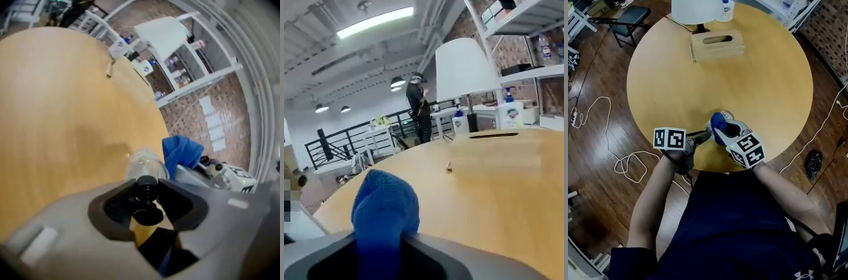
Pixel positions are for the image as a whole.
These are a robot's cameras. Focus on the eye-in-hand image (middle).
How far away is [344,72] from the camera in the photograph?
3.675m

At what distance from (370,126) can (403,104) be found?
2564 mm

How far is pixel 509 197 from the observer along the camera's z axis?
256mm

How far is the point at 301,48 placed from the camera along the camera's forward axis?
182.6cm

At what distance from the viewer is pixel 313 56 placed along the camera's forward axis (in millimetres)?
2278

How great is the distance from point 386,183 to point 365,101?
5.051 meters

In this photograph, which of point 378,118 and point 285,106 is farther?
point 285,106

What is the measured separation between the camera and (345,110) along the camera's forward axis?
4.231 meters

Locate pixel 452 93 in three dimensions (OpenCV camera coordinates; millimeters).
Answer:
(86, -135, 421)

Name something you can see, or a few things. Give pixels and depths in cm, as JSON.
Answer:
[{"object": "cloth", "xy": [385, 202], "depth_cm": 7.6}]

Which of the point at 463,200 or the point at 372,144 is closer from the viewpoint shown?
the point at 463,200

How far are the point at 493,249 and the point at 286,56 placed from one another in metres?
3.605

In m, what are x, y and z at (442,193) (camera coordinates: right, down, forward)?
(0.046, 0.121, 0.314)

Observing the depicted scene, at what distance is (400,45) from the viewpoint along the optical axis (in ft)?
11.089

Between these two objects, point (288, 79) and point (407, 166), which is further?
point (288, 79)

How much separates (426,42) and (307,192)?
14.676 ft

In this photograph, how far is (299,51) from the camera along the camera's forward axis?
184.4 centimetres

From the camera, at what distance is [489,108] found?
1.589 metres
